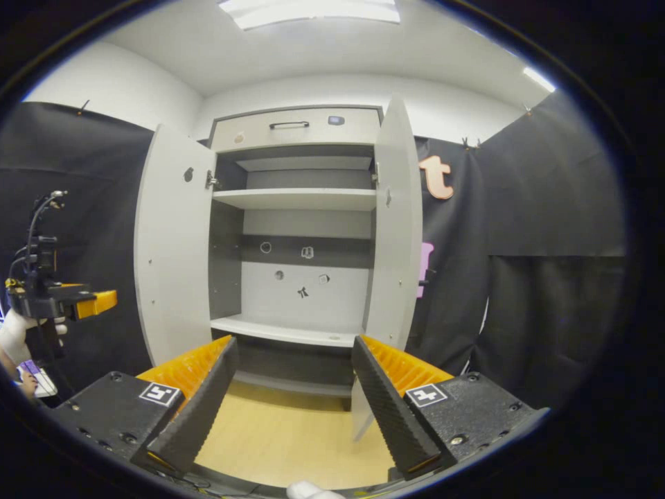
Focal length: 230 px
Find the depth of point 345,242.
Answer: 85.4 cm.
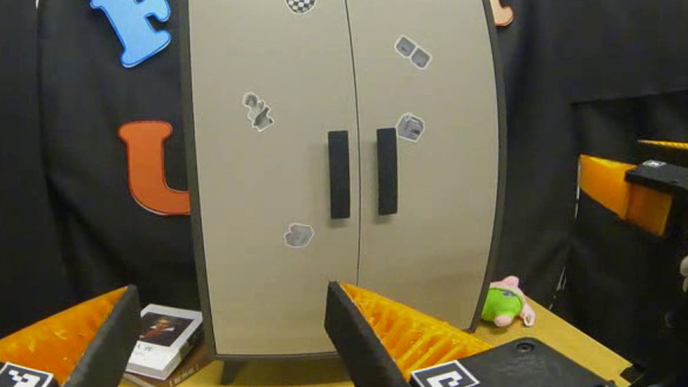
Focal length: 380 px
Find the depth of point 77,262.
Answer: 93.2 cm.
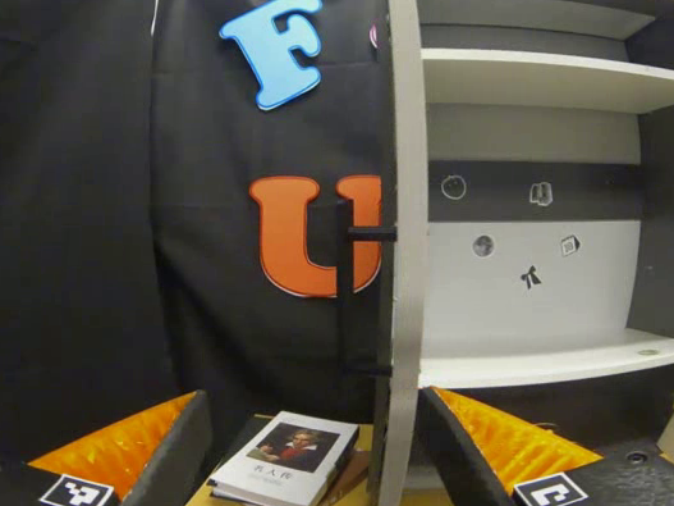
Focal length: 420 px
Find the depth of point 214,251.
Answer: 90.5 cm.
